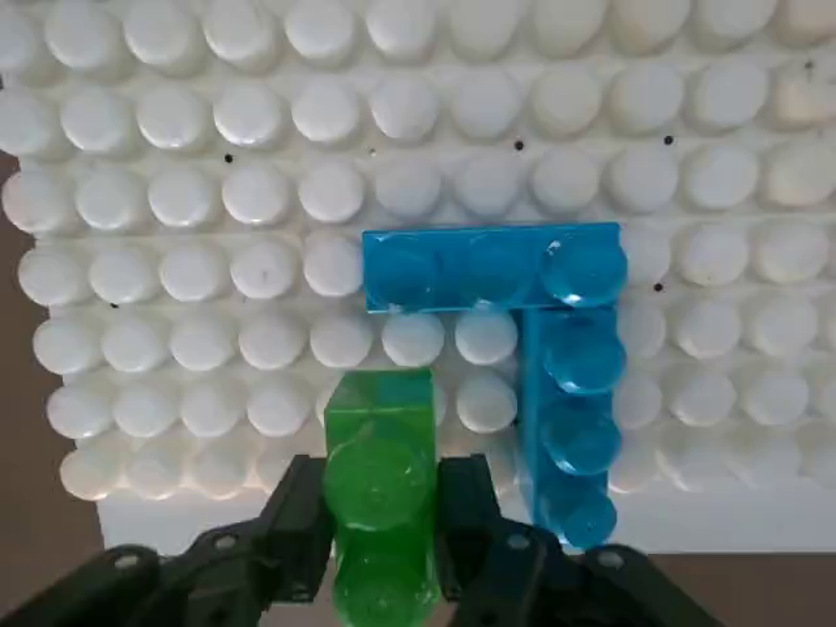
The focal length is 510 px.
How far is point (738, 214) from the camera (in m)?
0.209
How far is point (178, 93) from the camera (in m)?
0.200
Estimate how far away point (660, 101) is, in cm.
19.4
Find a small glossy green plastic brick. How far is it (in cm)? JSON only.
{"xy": [379, 502], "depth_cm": 11.4}
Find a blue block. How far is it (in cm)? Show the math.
Location: (550, 264)
Opposite edges: (364, 271), (625, 264)
Size in pixels = sqrt((625 - 364)^2 + (271 - 264)^2) = 261 px
Actual size ≈ 8.9 cm
Depth = focal length * actual size / size in pixels = 510 * 8.9 / 261 = 17.4 cm
